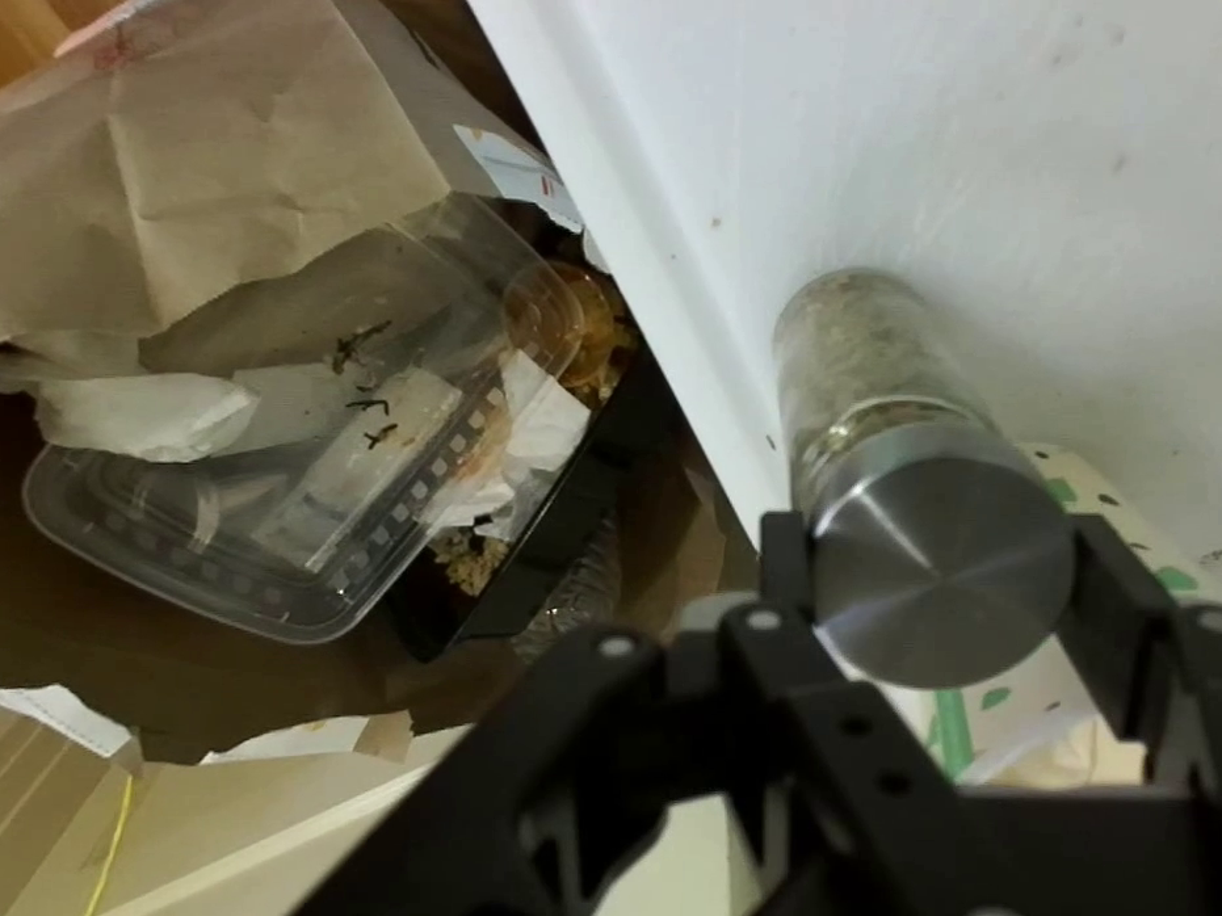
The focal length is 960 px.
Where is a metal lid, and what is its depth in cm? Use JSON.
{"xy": [940, 529], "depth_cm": 15.2}
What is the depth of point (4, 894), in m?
1.064
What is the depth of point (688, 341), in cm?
25.0
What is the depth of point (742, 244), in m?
0.238
